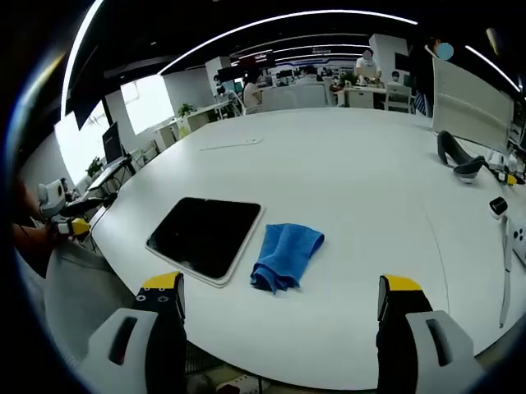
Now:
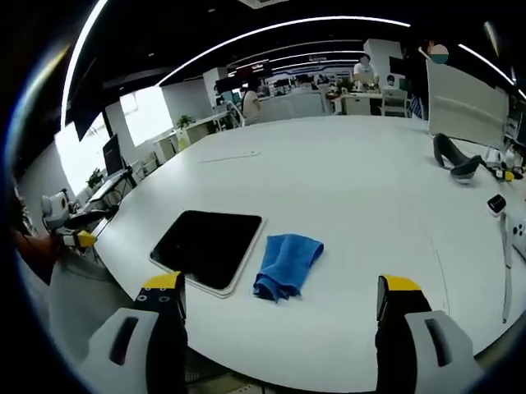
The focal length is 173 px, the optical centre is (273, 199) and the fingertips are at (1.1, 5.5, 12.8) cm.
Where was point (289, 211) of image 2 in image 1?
[289, 200]
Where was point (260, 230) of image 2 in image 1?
[258, 218]
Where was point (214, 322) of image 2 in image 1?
[209, 314]
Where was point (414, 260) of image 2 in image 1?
[416, 257]
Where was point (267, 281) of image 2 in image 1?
[265, 271]
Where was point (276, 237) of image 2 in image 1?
[275, 226]
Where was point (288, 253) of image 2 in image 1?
[287, 243]
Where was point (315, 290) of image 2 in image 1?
[315, 282]
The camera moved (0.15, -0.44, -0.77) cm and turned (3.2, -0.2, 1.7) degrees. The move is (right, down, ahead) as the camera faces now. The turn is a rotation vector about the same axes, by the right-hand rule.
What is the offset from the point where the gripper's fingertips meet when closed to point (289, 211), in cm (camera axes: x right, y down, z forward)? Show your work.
In image 1: (289, 200)
Lens distortion: small
With the camera's turn undone = (289, 200) rotated by (-3.2, 0.2, -1.7) degrees = (290, 209)
Parallax in y = 209 - 211 = -2 px, too small to triangulate
Depth ≈ 33.5 cm
Right of the camera ≈ 3.2 cm
Down from the camera ≈ 2.2 cm
From the fingertips = (right, down, depth) - fingertips = (3.2, 2.2, 33.5) - (1.1, 5.5, 12.8) = (2.1, -3.3, 20.7) cm
Between the fingers? no
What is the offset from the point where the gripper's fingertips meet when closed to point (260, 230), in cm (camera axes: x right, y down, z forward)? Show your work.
In image 1: (258, 218)
Lens distortion: small
With the camera's turn undone = (258, 218) rotated by (-3.2, 0.2, -1.7) degrees = (259, 228)
Parallax in y = 228 - 230 = -2 px, too small to triangulate
Depth ≈ 30.5 cm
Right of the camera = (x - centre x) × depth / focal length = (260 - 273) × 30.5 / 173 = -2.3 cm
Down from the camera = (y - centre y) × depth / focal length = (230 - 199) × 30.5 / 173 = 5.5 cm
From the fingertips = (right, down, depth) - fingertips = (-2.3, 5.5, 30.5) - (1.1, 5.5, 12.8) = (-3.4, 0.0, 17.7) cm
Between the fingers? no
